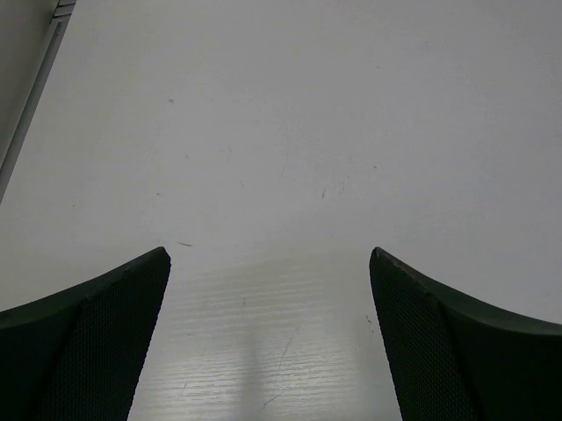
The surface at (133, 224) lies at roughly 27.5 cm from the camera.
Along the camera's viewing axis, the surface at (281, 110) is 32.0 cm out.
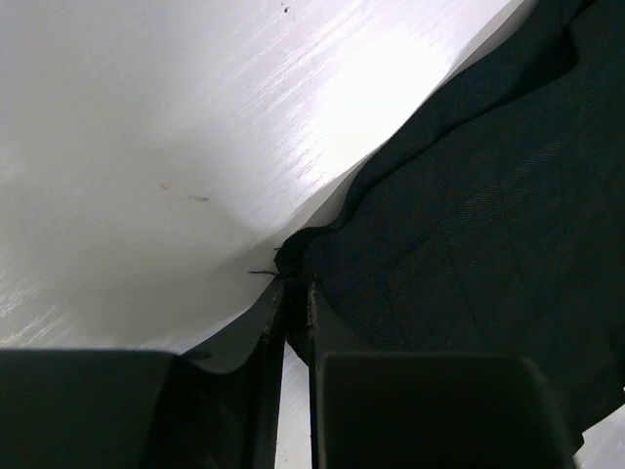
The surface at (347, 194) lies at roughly 15.3 cm from the camera.
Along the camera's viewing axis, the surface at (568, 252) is 26.2 cm out.
